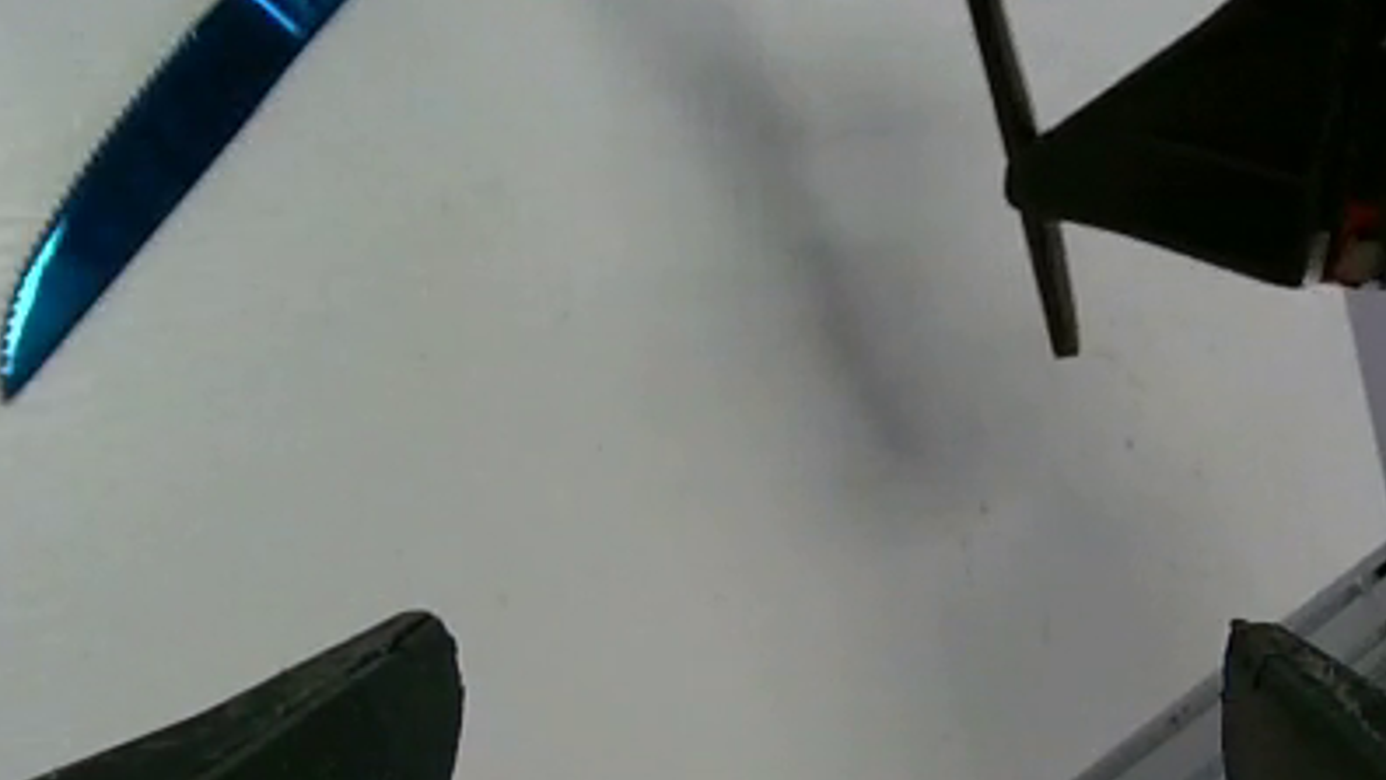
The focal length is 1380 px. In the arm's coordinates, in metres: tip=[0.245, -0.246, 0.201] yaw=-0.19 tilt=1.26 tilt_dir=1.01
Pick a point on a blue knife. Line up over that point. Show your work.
Blue knife: at (243, 33)
Spot straight below the gripper: (146, 706)
Error right in the picture ≈ 0.001 m
Error up in the picture ≈ 0.147 m
Picture right, in the arm's axes = (cos(yaw), sin(yaw)) = (cos(-0.19), sin(-0.19)) = (0.982, -0.189)
Picture up, in the arm's axes = (-sin(yaw), cos(yaw)) = (0.189, 0.982)
Move = error right × picture right + error up × picture up = 0.001 × (0.982, -0.189) + 0.147 × (0.189, 0.982) = (0.029, 0.144) m
Target = tip + move = (0.245, -0.246) + (0.029, 0.144) = (0.274, -0.102) m
Distance to move = √(0.029² + 0.144²) = 0.147 m
Lined up before moving (within 0.02 m)? 0.147 ≥ 0.02, so no
